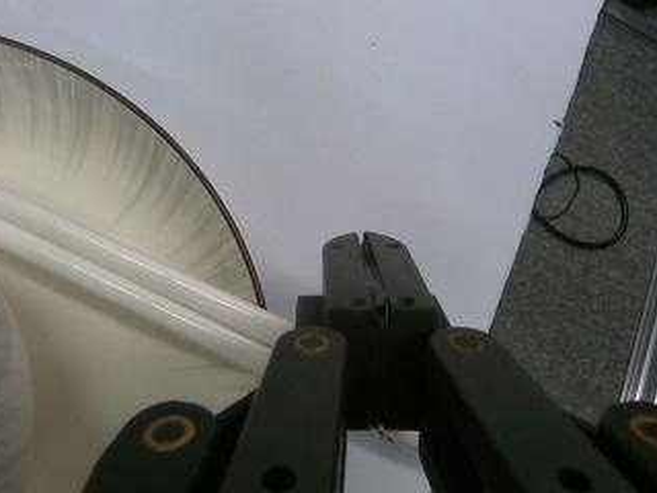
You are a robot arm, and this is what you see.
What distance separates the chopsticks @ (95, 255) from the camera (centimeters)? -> Roughly 12.0 cm.
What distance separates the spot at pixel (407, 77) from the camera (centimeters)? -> Roughly 16.2 cm.
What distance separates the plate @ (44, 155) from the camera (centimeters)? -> Roughly 12.2 cm.
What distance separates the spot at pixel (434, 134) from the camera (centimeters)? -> Roughly 16.0 cm.
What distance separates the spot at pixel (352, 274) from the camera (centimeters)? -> Roughly 9.1 cm.
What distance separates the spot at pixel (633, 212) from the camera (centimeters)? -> Roughly 95.3 cm.
